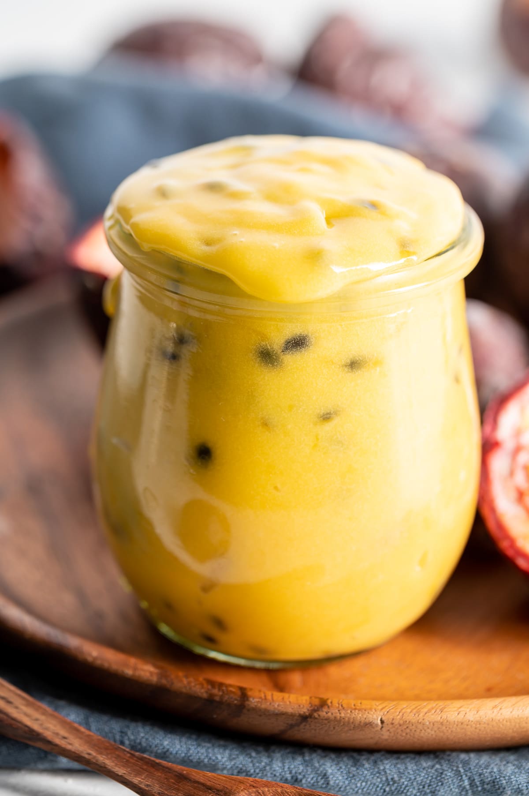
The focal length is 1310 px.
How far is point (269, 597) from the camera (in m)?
0.23
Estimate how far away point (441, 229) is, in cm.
22.1
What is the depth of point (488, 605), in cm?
26.8
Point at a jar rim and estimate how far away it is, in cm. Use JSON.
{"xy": [347, 295], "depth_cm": 21.2}
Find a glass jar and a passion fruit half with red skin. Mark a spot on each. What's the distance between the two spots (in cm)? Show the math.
Glass jar: at (288, 454), depth ≈ 22.2 cm
Passion fruit half with red skin: at (94, 275), depth ≈ 33.3 cm
Difference in the image plane ≈ 6.2 cm
Depth difference = 33.3 - 22.2 = 11.1 cm
Total distance = √(difference in the image plane² + depth difference²) = √(6.2² + 11.1²) = 12.7 cm
